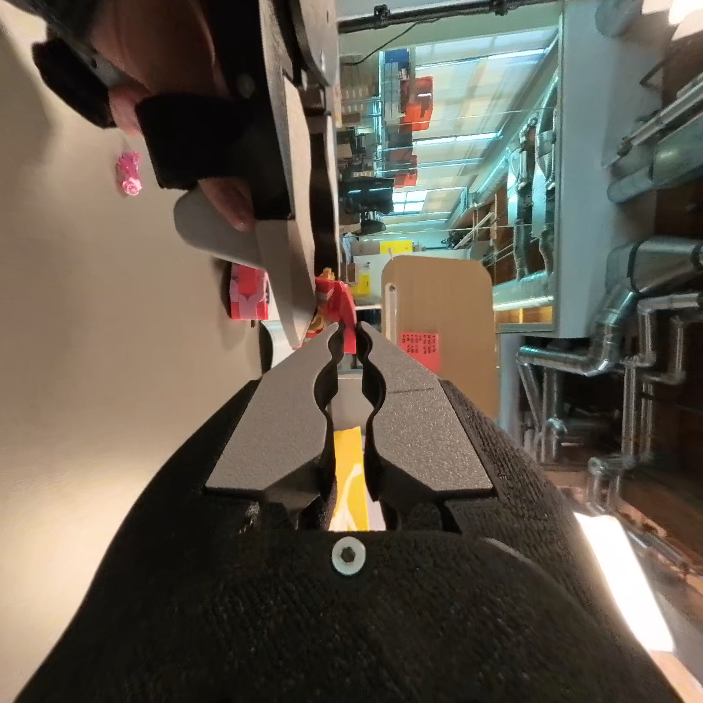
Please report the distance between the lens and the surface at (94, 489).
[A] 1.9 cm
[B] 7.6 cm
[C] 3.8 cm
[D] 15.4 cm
D
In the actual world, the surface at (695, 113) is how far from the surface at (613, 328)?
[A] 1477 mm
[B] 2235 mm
A
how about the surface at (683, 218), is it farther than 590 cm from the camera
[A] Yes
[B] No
B
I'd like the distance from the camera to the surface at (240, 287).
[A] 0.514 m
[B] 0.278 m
B
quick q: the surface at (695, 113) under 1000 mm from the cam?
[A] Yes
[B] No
B
